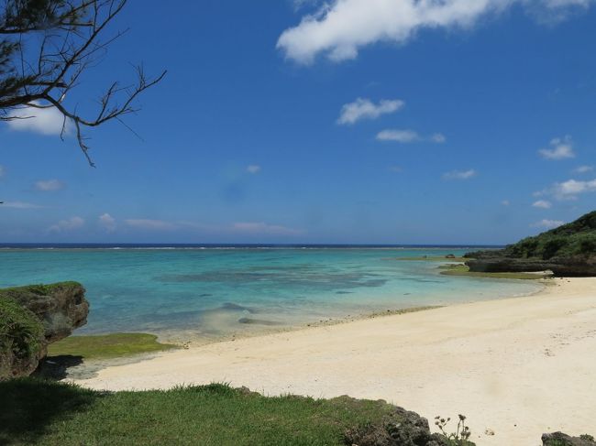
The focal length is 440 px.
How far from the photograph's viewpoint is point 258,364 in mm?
13734

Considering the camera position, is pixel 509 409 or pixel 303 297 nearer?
pixel 509 409

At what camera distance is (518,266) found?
1932 inches

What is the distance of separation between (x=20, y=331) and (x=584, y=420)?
12.4 meters

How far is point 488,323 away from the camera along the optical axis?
18.4m

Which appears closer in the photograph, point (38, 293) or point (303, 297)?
point (38, 293)

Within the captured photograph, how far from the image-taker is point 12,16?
6184 millimetres

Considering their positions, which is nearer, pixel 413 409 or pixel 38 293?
pixel 413 409

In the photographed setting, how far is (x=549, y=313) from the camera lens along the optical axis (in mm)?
19500

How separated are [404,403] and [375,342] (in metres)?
6.76

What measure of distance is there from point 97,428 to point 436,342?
39.1 ft

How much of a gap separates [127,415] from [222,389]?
82.8 inches

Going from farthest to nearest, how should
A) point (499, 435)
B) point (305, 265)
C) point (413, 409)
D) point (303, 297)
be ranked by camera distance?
1. point (305, 265)
2. point (303, 297)
3. point (413, 409)
4. point (499, 435)

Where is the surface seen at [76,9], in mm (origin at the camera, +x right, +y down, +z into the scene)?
(-3244, -3130, 6492)

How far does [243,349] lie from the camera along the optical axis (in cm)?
1644

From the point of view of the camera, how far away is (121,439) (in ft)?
20.2

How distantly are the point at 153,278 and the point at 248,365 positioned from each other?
117 feet

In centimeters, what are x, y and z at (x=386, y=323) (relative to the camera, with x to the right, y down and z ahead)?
(409, 467, 2050)

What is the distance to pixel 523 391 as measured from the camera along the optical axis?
9695 mm

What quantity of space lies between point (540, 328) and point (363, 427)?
12.2 metres

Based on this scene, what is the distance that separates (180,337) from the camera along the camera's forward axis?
1944cm

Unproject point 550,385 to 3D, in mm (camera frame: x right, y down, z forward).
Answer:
(5660, 3636, 9930)

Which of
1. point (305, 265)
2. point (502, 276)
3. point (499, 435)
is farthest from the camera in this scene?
point (305, 265)
